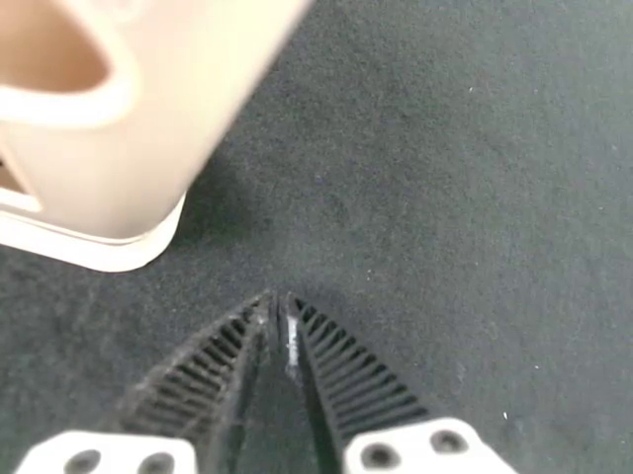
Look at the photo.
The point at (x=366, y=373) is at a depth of 10 centimeters.
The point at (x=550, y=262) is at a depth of 19 centimeters.
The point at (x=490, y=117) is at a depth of 19 centimeters.
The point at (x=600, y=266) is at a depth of 20 centimeters.
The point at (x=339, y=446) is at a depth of 8 centimeters.
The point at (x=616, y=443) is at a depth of 18 centimeters.
